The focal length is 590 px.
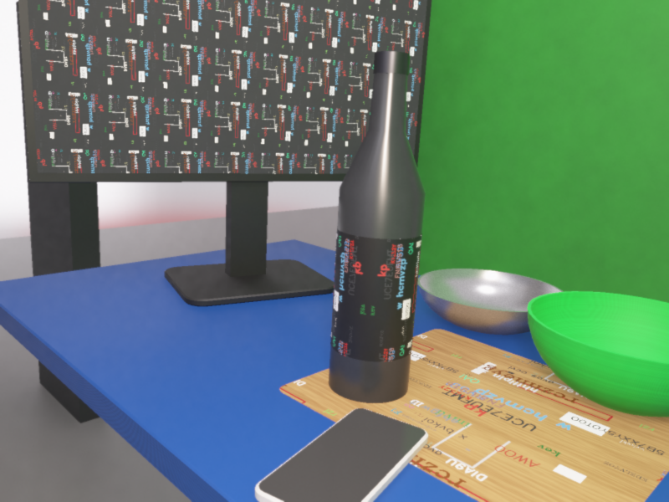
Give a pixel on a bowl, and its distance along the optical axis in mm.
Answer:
[482,295], 817 mm

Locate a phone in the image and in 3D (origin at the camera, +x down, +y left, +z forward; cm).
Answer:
(345, 461), at (15.0, -0.8, 42.4)

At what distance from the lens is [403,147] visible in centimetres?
49.8

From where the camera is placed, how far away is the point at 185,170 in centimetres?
78.5

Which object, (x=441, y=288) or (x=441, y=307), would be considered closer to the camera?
(x=441, y=307)

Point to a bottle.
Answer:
(378, 249)

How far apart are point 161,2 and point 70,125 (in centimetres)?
18.7

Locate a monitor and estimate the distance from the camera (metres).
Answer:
(214, 107), 0.784 metres

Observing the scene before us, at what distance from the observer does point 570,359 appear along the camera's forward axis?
51.2 centimetres

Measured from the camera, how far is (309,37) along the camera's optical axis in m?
0.822

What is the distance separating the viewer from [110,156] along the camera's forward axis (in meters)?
0.739

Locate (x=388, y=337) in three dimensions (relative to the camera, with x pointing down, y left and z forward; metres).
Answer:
(0.075, -0.047, 0.516)

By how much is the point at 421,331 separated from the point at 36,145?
506 mm

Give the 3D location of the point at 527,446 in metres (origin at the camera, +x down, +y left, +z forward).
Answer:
(0.156, -0.154, 0.473)

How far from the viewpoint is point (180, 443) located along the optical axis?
0.451 metres

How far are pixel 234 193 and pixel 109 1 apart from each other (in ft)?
0.925

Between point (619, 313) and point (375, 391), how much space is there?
0.306 meters

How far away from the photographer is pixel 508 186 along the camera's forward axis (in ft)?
3.556

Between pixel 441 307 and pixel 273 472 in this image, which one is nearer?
pixel 273 472

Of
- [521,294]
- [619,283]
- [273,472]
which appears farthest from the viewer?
[619,283]

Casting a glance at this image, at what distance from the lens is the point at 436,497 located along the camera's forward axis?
403mm
